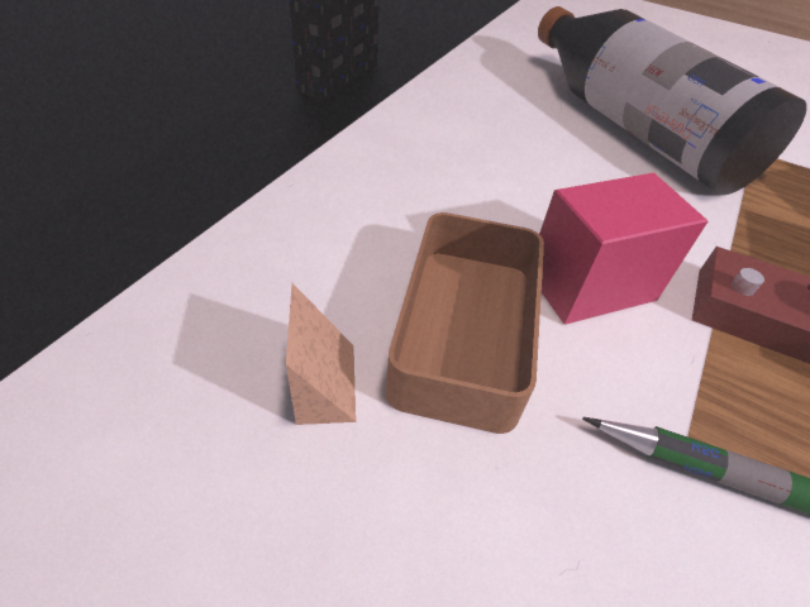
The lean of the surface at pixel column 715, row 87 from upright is 54 degrees.
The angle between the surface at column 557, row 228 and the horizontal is 90 degrees.
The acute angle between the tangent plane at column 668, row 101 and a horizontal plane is 70 degrees.
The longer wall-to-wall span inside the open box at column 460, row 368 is 10.1 centimetres.
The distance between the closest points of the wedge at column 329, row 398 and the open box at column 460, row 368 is 1.3 centimetres.
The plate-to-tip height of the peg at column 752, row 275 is 0.9 centimetres.
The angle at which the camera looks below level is 48 degrees.
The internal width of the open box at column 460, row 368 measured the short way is 5.6 centimetres.
